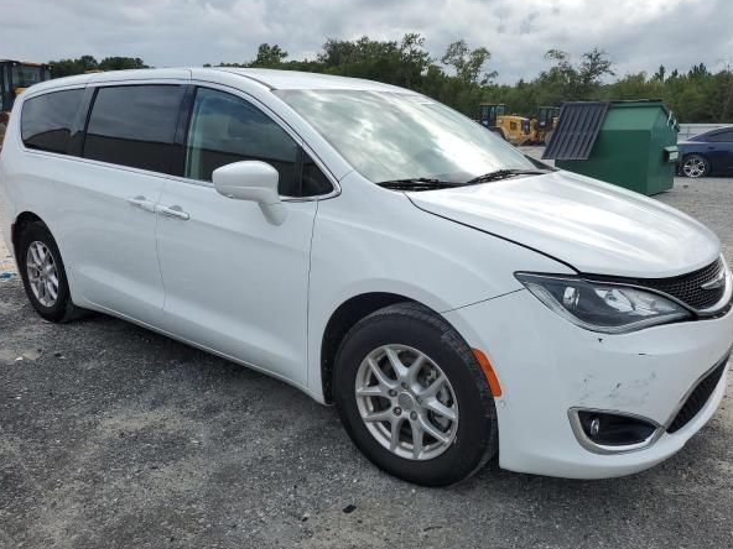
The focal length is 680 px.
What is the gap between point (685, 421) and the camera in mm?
2625

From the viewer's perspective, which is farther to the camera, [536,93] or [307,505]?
[536,93]

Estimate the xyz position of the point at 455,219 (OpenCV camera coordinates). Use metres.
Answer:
(0.34, -0.21, 2.62)

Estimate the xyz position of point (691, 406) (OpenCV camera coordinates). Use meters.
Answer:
(1.25, 0.51, 2.62)

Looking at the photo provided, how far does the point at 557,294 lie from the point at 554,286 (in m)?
0.03

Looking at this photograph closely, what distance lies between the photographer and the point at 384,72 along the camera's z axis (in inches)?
2517

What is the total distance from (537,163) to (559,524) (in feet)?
7.24

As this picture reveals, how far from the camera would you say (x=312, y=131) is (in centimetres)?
307

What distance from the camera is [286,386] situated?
388cm

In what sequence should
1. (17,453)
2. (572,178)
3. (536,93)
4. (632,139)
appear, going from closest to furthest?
(17,453)
(572,178)
(632,139)
(536,93)

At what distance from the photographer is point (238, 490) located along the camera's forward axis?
284 cm

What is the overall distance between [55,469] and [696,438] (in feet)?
9.81

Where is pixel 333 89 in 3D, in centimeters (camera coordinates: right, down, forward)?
(-17, -96, 354)

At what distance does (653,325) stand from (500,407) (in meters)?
0.60

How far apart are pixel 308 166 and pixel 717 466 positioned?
7.40 ft

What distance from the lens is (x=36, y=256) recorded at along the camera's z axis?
15.7ft

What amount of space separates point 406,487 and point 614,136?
34.6 ft

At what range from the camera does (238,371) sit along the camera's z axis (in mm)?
4064

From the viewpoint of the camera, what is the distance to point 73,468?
9.91 ft

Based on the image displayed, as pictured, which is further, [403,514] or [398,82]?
[398,82]

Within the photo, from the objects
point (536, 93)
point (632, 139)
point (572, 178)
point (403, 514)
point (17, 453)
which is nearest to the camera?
point (403, 514)

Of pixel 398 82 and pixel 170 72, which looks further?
pixel 398 82

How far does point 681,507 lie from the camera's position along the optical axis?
8.93 feet
